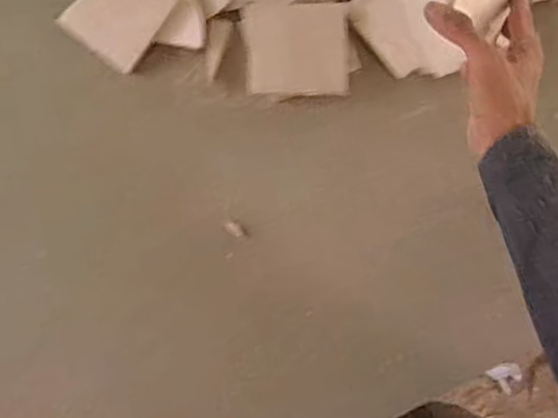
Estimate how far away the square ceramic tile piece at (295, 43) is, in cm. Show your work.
Opposite edges: (245, 49), (349, 49)
Actual size ≈ 11.1 cm
Apparent size = 349 - 245 = 104 px
Focal length ≈ 610 px
Distance from the camera = focal length × actual size / apparent size = 610 × 11.1 / 104 = 65.1 cm
